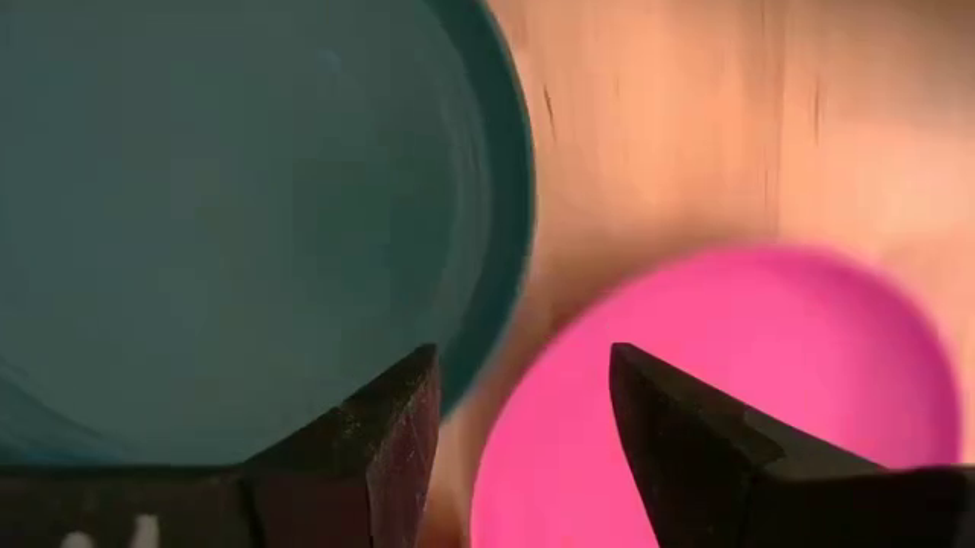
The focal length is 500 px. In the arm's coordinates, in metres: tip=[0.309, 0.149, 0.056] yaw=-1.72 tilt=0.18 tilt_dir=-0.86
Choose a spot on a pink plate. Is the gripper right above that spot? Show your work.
Pink plate: pixel (762, 343)
Going straight down, the gripper lands at: (494, 284)
Error right in the picture: about 0.108 m
Error up in the picture: about -0.028 m
Picture right, in the arm's axes = (cos(yaw), sin(yaw)) = (cos(-1.72), sin(-1.72)) = (-0.149, -0.989)
Picture up, in the arm's axes = (-sin(yaw), cos(yaw)) = (0.989, -0.149)
Move = error right * picture right + error up * picture up = 0.108 * (-0.149, -0.989) + (-0.028) * (0.989, -0.149) = (-0.044, -0.103) m
New position = tip + move = (0.309, 0.149) + (-0.044, -0.103) = (0.265, 0.046) m
Distance to move = sqrt((-0.044)^2 + (-0.103)^2) = 0.112 m
Lined up (within 0.02 m)? 0.112 >= 0.02, so no
